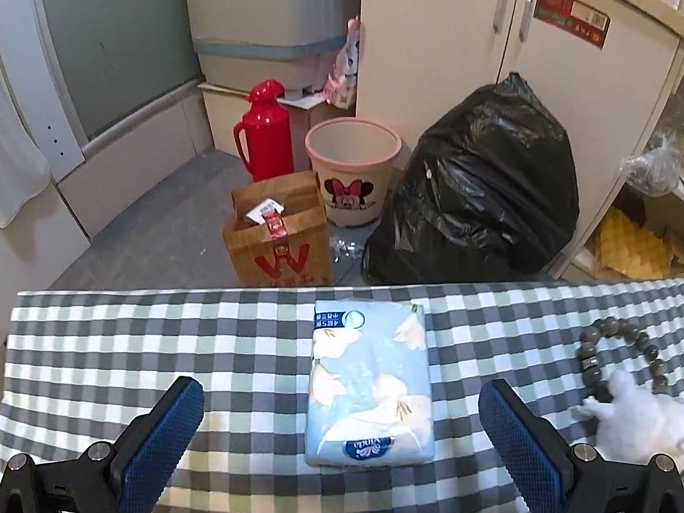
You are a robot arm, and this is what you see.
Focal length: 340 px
Question: Distance of the black rubbish bag from the lens? Roughly is fine.
Answer: 60 cm

Question: Give me the depth of the red flask. Roughly is fine.
Answer: 73 cm

Question: How wide do my fingers need to spread to hold the blue tissue pack? Roughly is fine.
Answer: 5 cm

